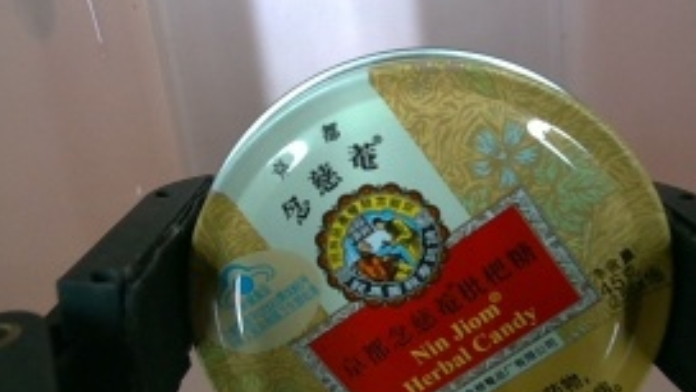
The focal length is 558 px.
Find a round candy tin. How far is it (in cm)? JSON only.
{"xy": [433, 262], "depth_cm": 7.3}
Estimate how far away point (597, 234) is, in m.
0.072
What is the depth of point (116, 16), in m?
0.193
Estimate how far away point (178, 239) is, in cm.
7.8
